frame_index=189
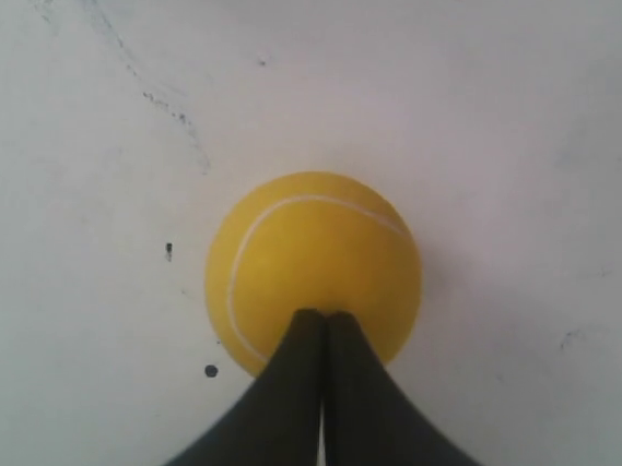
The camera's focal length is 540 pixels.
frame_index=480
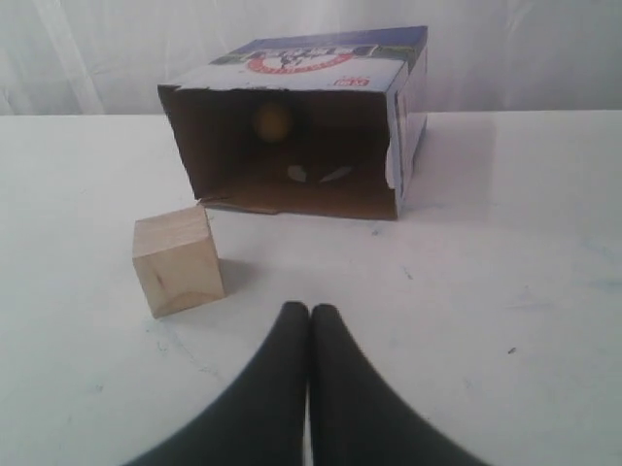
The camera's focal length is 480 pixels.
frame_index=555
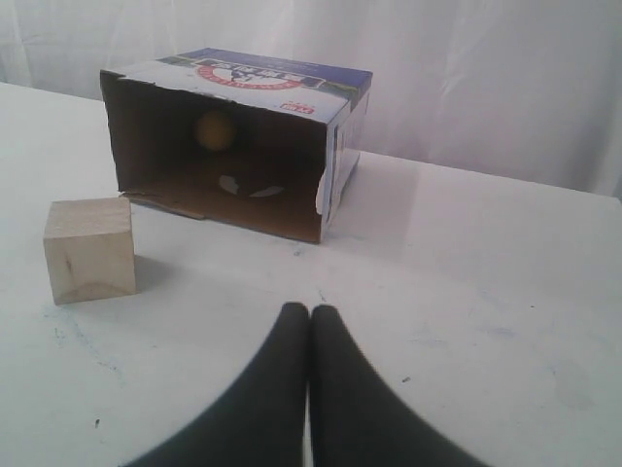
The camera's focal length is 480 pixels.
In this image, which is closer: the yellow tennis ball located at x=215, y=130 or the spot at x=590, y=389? the spot at x=590, y=389
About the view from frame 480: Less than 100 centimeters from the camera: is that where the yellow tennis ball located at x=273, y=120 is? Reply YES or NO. YES
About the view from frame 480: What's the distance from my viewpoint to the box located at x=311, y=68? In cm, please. 48.9 centimeters
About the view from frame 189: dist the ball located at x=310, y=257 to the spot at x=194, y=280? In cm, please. 6.4 centimeters
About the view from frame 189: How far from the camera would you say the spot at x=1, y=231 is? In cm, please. 17.4 centimeters
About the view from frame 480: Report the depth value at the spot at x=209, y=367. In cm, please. 35.0 centimeters
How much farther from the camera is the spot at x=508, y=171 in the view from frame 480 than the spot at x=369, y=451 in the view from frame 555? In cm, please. 46.4 centimeters
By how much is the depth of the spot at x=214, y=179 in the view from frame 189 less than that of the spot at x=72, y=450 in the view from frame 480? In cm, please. 13.5 centimeters
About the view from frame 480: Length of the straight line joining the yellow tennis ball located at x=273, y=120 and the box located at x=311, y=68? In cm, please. 15.9 centimeters
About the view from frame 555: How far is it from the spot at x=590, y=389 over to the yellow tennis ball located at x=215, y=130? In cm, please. 50.3 centimeters
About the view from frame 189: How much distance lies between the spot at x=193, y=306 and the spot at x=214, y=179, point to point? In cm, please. 4.3 centimeters
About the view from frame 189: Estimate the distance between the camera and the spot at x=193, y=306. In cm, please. 17.9 centimeters
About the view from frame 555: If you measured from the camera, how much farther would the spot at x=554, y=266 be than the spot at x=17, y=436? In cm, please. 21.9 centimeters
